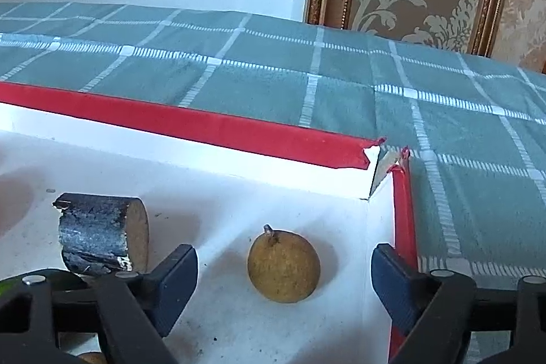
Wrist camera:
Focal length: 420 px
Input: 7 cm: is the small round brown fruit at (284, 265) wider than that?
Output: no
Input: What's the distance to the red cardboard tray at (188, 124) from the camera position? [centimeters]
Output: 22.7 cm
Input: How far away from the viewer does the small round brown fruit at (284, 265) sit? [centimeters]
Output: 15.7 cm
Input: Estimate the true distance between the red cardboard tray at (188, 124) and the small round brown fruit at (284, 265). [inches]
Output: 4.1 in
